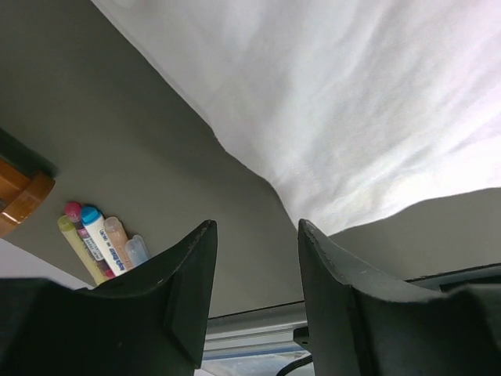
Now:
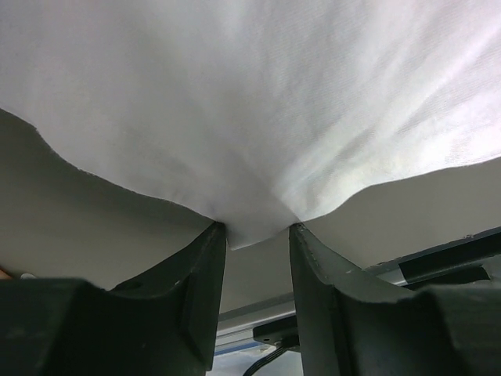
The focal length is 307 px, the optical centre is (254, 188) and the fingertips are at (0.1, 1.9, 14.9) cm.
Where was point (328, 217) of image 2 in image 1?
[386, 221]
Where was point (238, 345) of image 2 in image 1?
[274, 347]
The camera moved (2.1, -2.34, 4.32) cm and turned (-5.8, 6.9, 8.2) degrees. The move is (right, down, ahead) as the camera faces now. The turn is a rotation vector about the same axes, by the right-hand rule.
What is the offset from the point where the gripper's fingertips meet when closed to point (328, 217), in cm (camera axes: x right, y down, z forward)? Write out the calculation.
Match in image 1: (386, 221)
Lens distortion: small
Corrected for the turn = (386, 221) rotated by (5.8, -6.9, -8.2) degrees = (345, 173)
Disparity in y = 173 - 217 = -44 px
Pixels from centre = 173 - 188 = -15 px
Depth = (focal length × move down - pixels from centre × move ahead) / disparity = (307 × (-2.34) - (-15) × 4.32) / (-44) = (-718.38 - (-64.8)) / (-44) = -653.58 / (-44) = 14.9 cm
Right of the camera = (x - centre x) × depth / focal length = (328 - 254) × 14.9 / 307 = 3.6 cm
Down from the camera = (y - centre y) × depth / focal length = (217 - 188) × 14.9 / 307 = 1.4 cm
From the fingertips = (right, down, depth) - fingertips = (3.6, 1.4, 14.9) - (0.1, 1.9, 14.9) = (3.5, -0.5, 0.0) cm
Would the fingertips close on that exact spot? maybe
